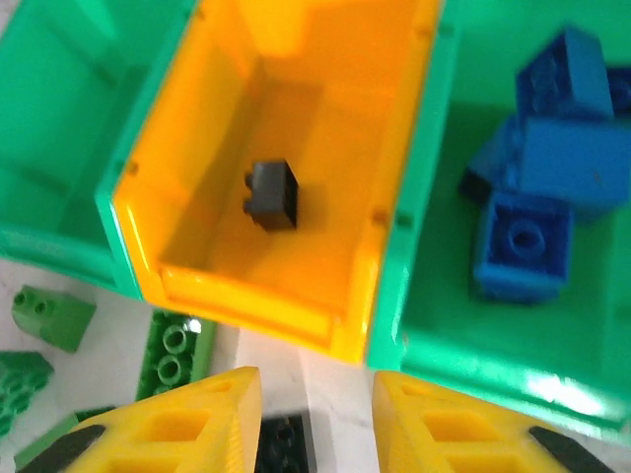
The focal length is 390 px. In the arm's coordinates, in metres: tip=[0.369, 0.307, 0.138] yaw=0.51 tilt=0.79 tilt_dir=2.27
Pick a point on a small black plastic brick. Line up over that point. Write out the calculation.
Small black plastic brick: at (272, 206)
Where the gripper would land: (363, 383)
Offset right in the image ~ -0.041 m
Offset up in the image ~ 0.089 m
Image right, in the arm's axes = (cos(yaw), sin(yaw)) = (cos(0.51), sin(0.51)) = (0.873, 0.488)
Image up, in the arm's axes = (-sin(yaw), cos(yaw)) = (-0.488, 0.873)
Move = offset right * image right + offset up * image up = -0.041 * (0.873, 0.488) + 0.089 * (-0.488, 0.873) = (-0.079, 0.058) m
Target = tip + move = (0.369, 0.307) + (-0.079, 0.058) = (0.290, 0.365) m
Distance to move = sqrt((-0.079)**2 + 0.058**2) = 0.098 m
Lined up already (within 0.02 m)? 0.098 >= 0.02, so no
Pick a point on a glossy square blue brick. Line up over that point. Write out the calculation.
Glossy square blue brick: at (564, 84)
Where the gripper would land: (363, 383)
Offset right in the image ~ 0.097 m
Offset up in the image ~ 0.121 m
Image right, in the arm's axes = (cos(yaw), sin(yaw)) = (cos(0.51), sin(0.51)) = (0.873, 0.488)
Image up, in the arm's axes = (-sin(yaw), cos(yaw)) = (-0.488, 0.873)
Move = offset right * image right + offset up * image up = 0.097 * (0.873, 0.488) + 0.121 * (-0.488, 0.873) = (0.026, 0.153) m
Target = tip + move = (0.369, 0.307) + (0.026, 0.153) = (0.395, 0.460) m
Distance to move = sqrt(0.026**2 + 0.153**2) = 0.155 m
Lined up already (within 0.02 m)? 0.155 >= 0.02, so no
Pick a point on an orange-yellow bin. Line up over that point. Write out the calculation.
Orange-yellow bin: at (308, 83)
Where the gripper would land: (363, 383)
Offset right in the image ~ -0.028 m
Offset up in the image ~ 0.188 m
Image right, in the arm's axes = (cos(yaw), sin(yaw)) = (cos(0.51), sin(0.51)) = (0.873, 0.488)
Image up, in the arm's axes = (-sin(yaw), cos(yaw)) = (-0.488, 0.873)
Move = offset right * image right + offset up * image up = -0.028 * (0.873, 0.488) + 0.188 * (-0.488, 0.873) = (-0.116, 0.150) m
Target = tip + move = (0.369, 0.307) + (-0.116, 0.150) = (0.253, 0.457) m
Distance to move = sqrt((-0.116)**2 + 0.150**2) = 0.190 m
Lined up already (within 0.02 m)? 0.190 >= 0.02, so no
